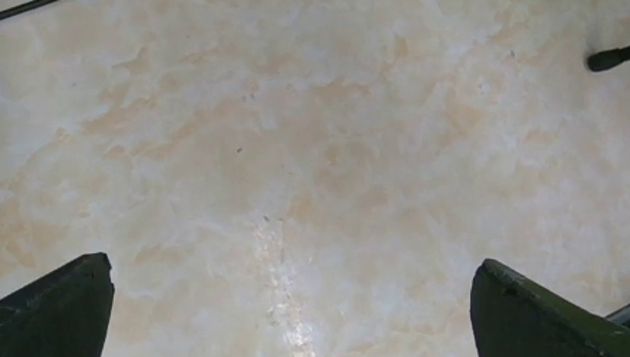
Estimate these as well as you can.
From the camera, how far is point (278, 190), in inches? That's 17.7 in.
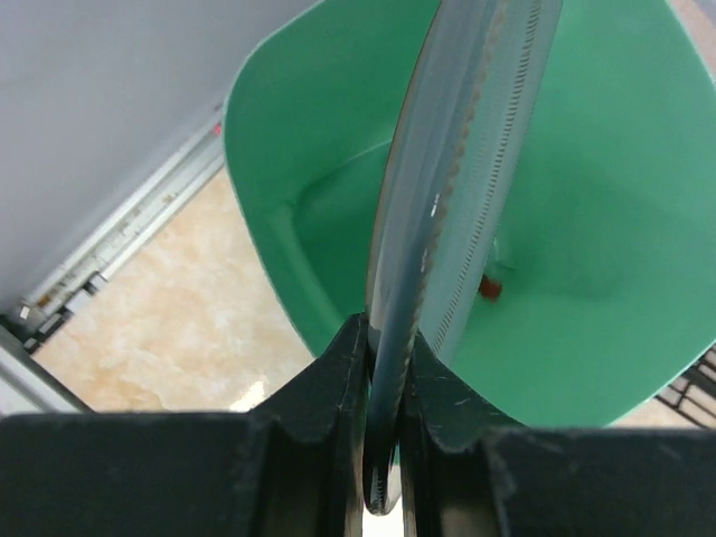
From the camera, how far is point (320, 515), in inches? That's 2.2 in.
